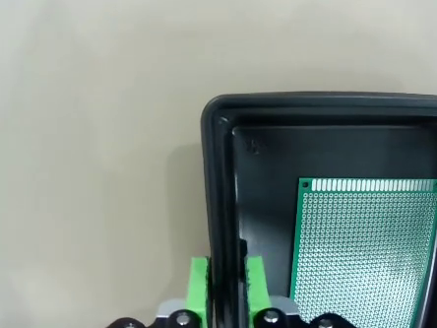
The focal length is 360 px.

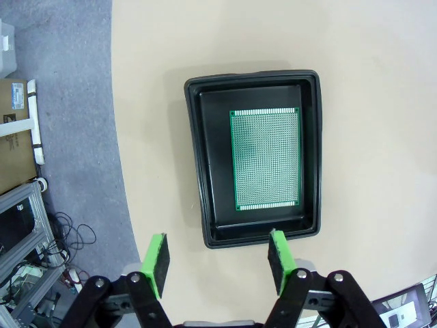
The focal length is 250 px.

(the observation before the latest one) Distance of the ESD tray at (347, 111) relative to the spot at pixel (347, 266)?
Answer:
8.3 cm
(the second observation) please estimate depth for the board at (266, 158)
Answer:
28.1 cm
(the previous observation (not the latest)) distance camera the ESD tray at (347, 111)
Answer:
13.3 cm
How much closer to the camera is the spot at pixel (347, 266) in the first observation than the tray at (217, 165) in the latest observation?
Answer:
11.4 cm
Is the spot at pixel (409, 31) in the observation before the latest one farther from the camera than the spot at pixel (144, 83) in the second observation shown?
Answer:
no
